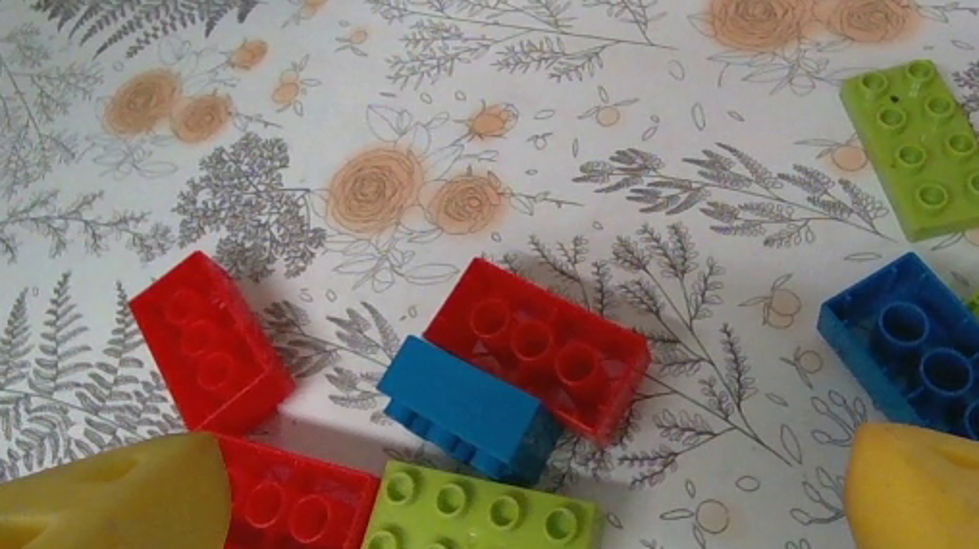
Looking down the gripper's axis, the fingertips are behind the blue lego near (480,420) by 9.3 cm.
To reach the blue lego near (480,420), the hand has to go left.
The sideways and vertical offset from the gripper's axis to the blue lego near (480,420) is 1.4 cm left and 7.9 cm down.
